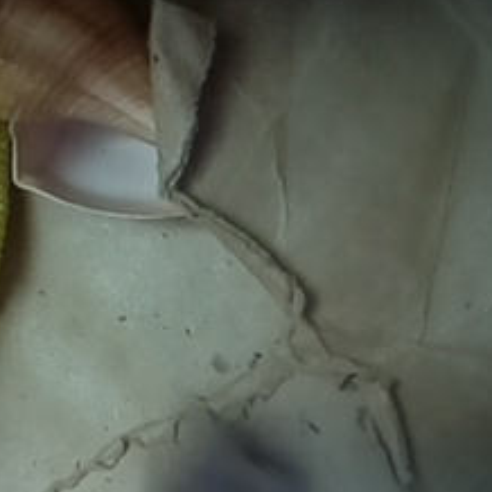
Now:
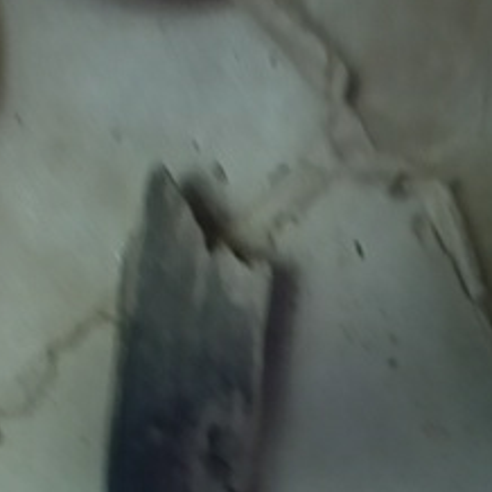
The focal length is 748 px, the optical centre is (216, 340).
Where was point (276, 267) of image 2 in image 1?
[248, 433]
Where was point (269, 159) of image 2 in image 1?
[245, 348]
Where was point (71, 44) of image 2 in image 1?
[89, 243]
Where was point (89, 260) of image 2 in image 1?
[92, 418]
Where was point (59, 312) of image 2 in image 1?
[65, 459]
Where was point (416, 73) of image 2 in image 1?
[365, 293]
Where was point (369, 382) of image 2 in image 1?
out of view
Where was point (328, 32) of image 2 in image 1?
[294, 260]
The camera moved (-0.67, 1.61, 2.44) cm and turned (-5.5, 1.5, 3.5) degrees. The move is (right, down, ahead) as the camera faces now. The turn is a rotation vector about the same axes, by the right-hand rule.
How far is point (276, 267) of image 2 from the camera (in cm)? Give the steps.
Match in image 1: (248, 433)
Lens distortion: small
Corrected for the turn = (248, 433) rotated by (5.5, -1.5, -3.5) degrees = (232, 359)
Parallax in y = 359 - 267 = 92 px
Pixels from centre = 359 - 340 = 19 px
Depth = (focal length × move down - pixels from centre × move ahead) / parallax = (748 × 1.61 - 19 × 2.44) / 92 = (1204.28 - 46.36) / 92 = 1157.92 / 92 = 12.6 cm
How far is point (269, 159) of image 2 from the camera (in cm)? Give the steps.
Match in image 1: (245, 348)
Lens distortion: small
Corrected for the turn = (245, 348) rotated by (5.5, -1.5, -3.5) degrees = (224, 275)
Parallax in y = 275 - 159 = 116 px
Pixels from centre = 275 - 340 = -65 px
Depth = (focal length × move down - pixels from centre × move ahead) / parallax = (748 × 1.61 - (-65) × 2.44) / 116 = (1204.28 - (-158.6)) / 116 = 1362.88 / 116 = 11.7 cm
